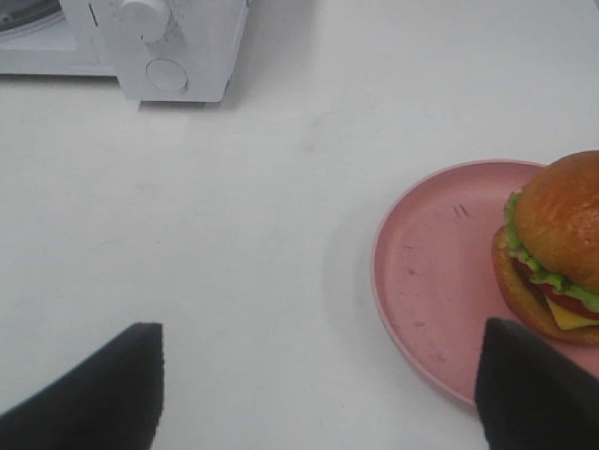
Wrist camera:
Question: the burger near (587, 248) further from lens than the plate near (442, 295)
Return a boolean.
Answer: false

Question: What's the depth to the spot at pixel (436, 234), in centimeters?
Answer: Depth: 41.0 cm.

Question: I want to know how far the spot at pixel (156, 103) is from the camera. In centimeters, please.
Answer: About 54.1 cm from the camera.

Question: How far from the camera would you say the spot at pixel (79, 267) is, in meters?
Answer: That's 0.419 m.

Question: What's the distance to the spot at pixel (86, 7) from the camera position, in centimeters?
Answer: 44.3 cm from the camera.

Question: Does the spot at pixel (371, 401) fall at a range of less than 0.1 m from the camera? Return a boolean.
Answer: false

